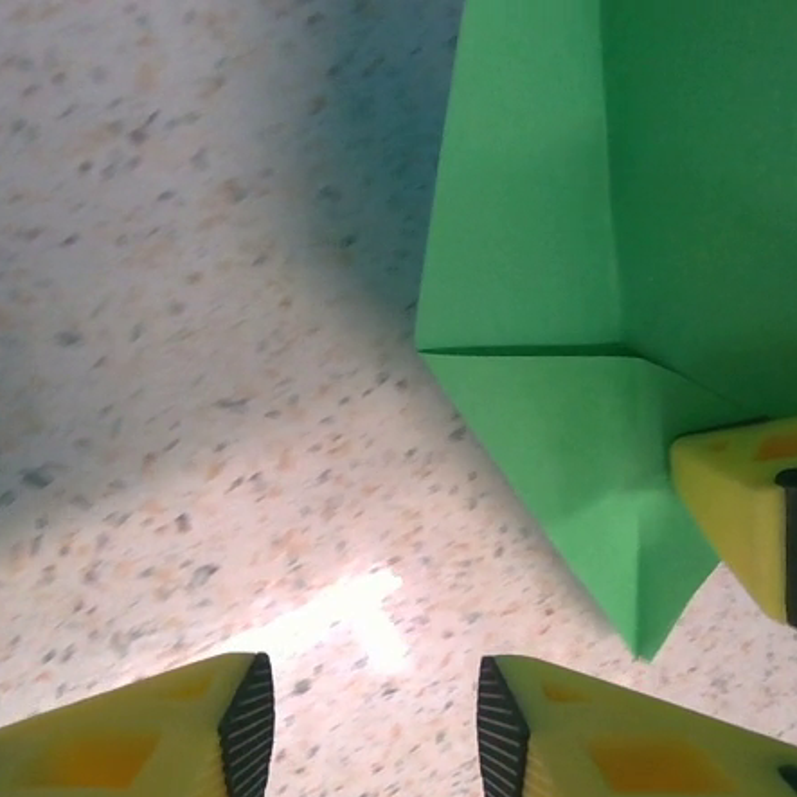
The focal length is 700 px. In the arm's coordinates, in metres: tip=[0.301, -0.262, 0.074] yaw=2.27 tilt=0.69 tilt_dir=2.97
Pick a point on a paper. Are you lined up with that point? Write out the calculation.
Paper: at (617, 270)
Going straight down, the gripper lands at: (214, 581)
Offset right in the picture ~ 0.072 m
Offset up in the picture ~ 0.065 m
Picture right, in the arm's axes = (cos(yaw), sin(yaw)) = (cos(2.27), sin(2.27)) = (-0.644, 0.765)
Picture up, in the arm's axes = (-sin(yaw), cos(yaw)) = (-0.765, -0.644)
Move = offset right * picture right + offset up * picture up = 0.072 * (-0.644, 0.765) + 0.065 * (-0.765, -0.644) = (-0.096, 0.013) m
Goal = tip + move = (0.301, -0.262) + (-0.096, 0.013) = (0.205, -0.249) m
Length of the move = sqrt((-0.096)**2 + 0.013**2) = 0.097 m
Lined up (within 0.02 m)? 0.097 >= 0.02, so no
